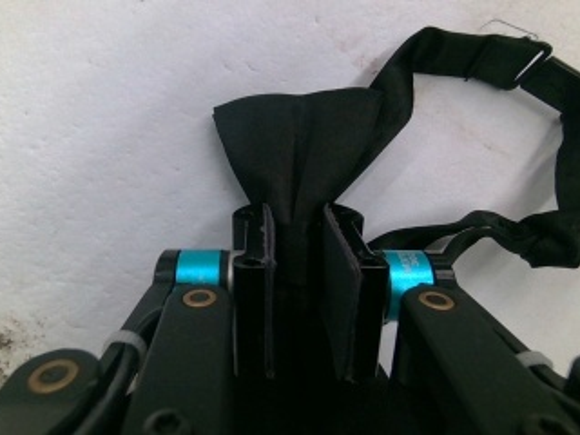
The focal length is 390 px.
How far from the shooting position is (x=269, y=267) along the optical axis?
2.99 inches

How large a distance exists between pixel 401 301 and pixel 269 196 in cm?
3.7

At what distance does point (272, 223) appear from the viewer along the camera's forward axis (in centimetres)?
8.8

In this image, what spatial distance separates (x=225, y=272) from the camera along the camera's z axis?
7.9 cm

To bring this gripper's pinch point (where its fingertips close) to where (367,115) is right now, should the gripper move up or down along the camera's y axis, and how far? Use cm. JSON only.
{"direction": "up", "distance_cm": 3.3}

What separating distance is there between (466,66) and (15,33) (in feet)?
0.45

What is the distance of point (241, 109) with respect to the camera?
9.7 centimetres

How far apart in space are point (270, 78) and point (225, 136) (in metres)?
0.04

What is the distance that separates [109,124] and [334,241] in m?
0.08

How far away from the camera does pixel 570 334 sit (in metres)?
0.12

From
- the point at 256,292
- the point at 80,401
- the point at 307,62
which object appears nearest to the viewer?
the point at 80,401

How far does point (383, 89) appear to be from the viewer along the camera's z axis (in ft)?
0.33

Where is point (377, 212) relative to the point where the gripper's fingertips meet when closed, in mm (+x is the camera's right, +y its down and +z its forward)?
(26, -9, 4)

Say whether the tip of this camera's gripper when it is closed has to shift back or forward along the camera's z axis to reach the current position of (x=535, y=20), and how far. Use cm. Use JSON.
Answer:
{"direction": "forward", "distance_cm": 2.1}

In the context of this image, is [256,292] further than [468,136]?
No

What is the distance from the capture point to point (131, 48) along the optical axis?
11.6 cm

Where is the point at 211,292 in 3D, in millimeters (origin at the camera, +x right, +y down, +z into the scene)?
(-15, 14, 72)

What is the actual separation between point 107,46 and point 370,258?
0.10 m

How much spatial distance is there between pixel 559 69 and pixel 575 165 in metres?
0.03

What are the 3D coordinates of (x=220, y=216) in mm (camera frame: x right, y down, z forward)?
(-21, 0, 114)

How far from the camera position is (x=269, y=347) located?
0.257 ft

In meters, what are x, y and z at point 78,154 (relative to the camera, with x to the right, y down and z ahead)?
(-0.062, -0.018, 0.111)

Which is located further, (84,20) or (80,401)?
(84,20)

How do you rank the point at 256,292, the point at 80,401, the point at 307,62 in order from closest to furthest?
the point at 80,401
the point at 256,292
the point at 307,62

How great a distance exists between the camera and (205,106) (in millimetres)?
117

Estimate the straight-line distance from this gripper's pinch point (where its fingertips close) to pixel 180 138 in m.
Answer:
0.04
